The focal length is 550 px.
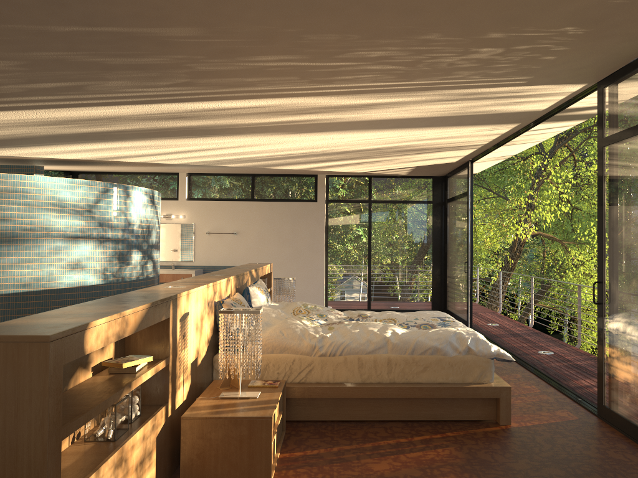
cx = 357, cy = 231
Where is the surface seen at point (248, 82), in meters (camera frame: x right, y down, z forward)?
(-0.57, -0.77, 2.87)

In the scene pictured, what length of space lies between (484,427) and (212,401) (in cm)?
186

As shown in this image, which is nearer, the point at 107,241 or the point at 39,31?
the point at 39,31

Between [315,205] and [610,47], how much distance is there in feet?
23.0

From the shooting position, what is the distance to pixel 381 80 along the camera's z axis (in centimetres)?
320

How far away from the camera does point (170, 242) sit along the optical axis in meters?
9.70

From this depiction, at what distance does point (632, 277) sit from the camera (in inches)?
142

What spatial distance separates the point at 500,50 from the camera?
2954 millimetres

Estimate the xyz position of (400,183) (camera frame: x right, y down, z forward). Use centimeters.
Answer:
(79, -86, 1000)

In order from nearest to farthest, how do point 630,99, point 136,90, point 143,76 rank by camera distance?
point 143,76, point 136,90, point 630,99

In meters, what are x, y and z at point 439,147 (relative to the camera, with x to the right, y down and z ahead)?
(0.94, -0.96, 6.34)

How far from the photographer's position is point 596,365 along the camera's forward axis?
227 inches

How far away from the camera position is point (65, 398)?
217cm

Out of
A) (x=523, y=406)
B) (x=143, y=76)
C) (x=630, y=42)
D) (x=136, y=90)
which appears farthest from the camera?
(x=523, y=406)

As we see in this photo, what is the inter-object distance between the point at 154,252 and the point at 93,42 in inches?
127

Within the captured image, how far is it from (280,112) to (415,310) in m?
6.90

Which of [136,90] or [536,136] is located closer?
[136,90]

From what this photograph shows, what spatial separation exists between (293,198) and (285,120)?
240 inches

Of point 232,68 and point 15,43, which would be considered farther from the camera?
point 232,68

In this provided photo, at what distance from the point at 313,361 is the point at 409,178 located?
257 inches

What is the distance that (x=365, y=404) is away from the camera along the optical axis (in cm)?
390

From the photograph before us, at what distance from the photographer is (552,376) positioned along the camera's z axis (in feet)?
17.2

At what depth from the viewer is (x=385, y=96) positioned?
3.58 m
